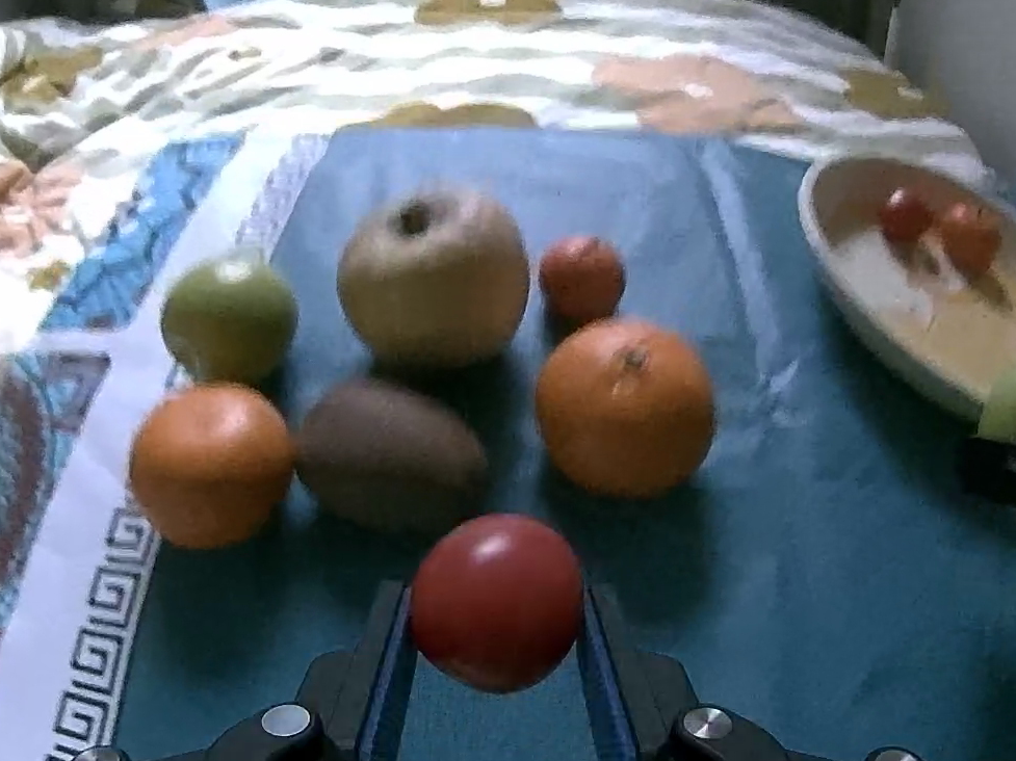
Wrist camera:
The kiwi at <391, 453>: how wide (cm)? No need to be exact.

6 cm.

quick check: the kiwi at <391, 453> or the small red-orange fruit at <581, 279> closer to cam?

The kiwi.

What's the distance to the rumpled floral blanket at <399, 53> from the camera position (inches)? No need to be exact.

34 in.

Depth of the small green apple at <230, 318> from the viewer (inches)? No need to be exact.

9 in.

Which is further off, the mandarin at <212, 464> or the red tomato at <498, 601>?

The mandarin.

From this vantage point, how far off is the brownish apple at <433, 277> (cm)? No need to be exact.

21 cm.

